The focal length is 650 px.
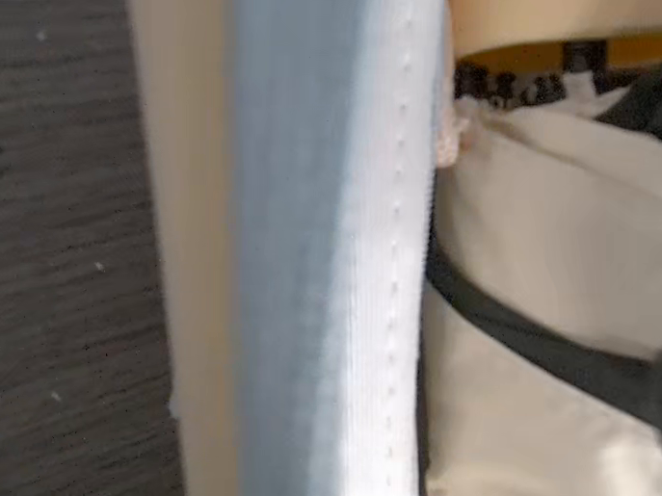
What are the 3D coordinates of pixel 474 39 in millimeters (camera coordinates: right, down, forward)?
(23, -31, 117)

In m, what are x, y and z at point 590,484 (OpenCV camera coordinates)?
(0.039, 0.034, 0.100)

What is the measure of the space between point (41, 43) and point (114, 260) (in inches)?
1.21

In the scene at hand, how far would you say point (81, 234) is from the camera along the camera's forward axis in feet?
0.322

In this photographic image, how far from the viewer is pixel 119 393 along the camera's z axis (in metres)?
0.104

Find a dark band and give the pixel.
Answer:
[555, 352]

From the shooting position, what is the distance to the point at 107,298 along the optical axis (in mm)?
101

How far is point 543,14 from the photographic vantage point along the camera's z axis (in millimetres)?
115

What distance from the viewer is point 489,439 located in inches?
4.20

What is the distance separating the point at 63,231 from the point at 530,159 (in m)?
0.071

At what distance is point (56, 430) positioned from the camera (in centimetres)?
9.8

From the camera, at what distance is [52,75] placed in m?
0.094

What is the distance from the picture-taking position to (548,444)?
0.103 meters
